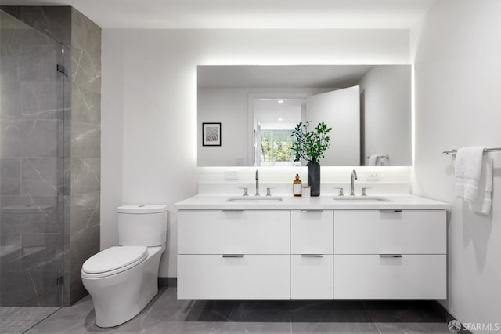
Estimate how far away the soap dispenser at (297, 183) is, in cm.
226.6
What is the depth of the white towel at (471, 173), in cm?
149.8
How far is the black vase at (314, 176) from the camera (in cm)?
223.0
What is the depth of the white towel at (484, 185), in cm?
146.2
